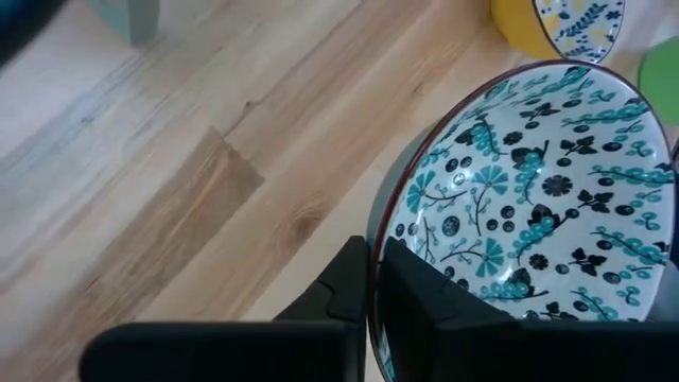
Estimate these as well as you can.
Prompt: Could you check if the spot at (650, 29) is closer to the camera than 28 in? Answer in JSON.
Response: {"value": true}

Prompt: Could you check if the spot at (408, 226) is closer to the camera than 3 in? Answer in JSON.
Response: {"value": false}

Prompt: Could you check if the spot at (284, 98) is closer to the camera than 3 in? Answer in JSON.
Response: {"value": false}

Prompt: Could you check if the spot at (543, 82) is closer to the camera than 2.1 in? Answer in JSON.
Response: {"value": false}

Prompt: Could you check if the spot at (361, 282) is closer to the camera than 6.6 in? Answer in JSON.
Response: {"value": true}

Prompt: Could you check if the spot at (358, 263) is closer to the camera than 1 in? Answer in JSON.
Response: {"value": false}

